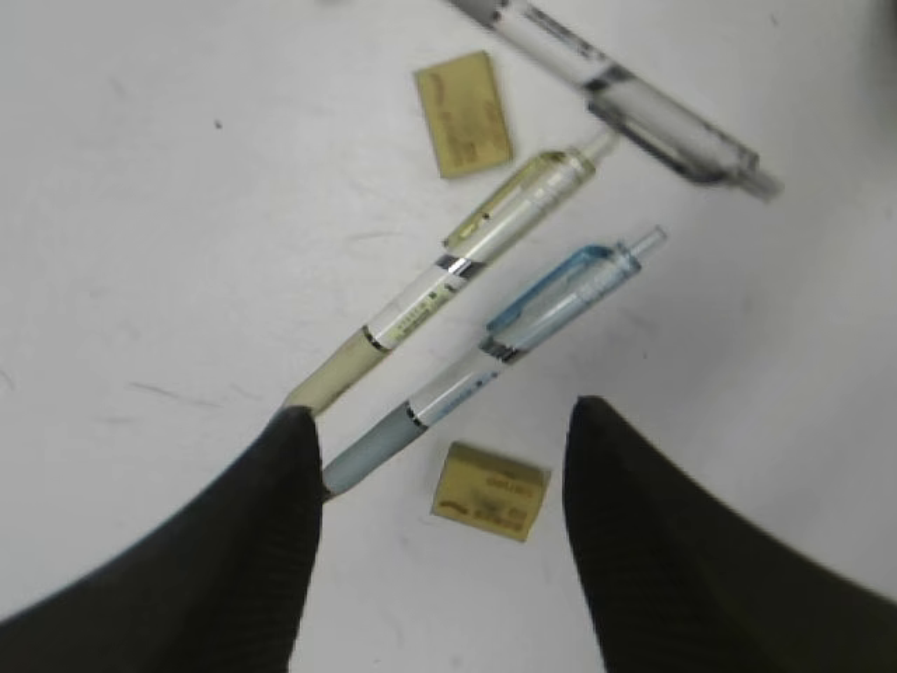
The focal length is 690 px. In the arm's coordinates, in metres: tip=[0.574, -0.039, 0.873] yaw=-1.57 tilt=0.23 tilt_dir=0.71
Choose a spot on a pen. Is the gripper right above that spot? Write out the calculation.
Pen: at (705, 154)
Spot straight below the gripper: (485, 315)
Error right in the image: about 0.060 m
Error up in the image: about 0.048 m
Image right, in the arm's axes = (cos(yaw), sin(yaw)) = (cos(-1.57), sin(-1.57)) = (0.001, -1.000)
Image up, in the arm's axes = (-sin(yaw), cos(yaw)) = (1.000, 0.001)
Move = error right * image right + error up * image up = 0.060 * (0.001, -1.000) + 0.048 * (1.000, 0.001) = (0.048, -0.060) m
New position = tip + move = (0.574, -0.039) + (0.048, -0.060) = (0.622, -0.099) m
Distance to move = sqrt(0.048^2 + (-0.060)^2) = 0.077 m
Lined up (within 0.02 m)? 0.077 >= 0.02, so no
